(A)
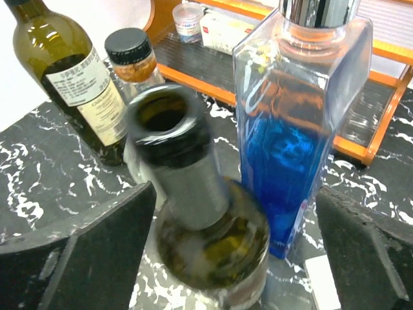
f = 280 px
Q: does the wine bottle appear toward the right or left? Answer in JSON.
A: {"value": "left"}
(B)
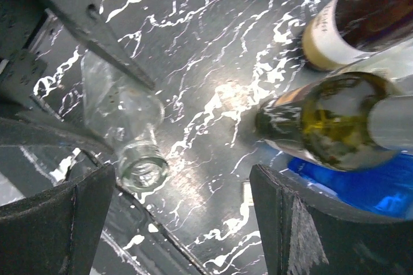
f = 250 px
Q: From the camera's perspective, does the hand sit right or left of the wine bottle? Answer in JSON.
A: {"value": "left"}
